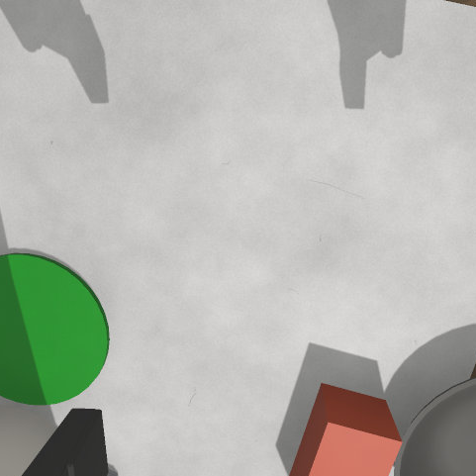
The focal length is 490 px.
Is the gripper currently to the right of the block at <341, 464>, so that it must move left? no
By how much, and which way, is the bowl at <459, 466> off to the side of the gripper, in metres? Probably 0.102m to the right.
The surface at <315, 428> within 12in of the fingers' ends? yes
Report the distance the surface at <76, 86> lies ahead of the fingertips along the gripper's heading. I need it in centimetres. 14.4cm along the approach axis.
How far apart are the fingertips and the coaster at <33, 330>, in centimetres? Around 19.2cm to the coaster at <33, 330>.
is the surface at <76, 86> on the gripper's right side no
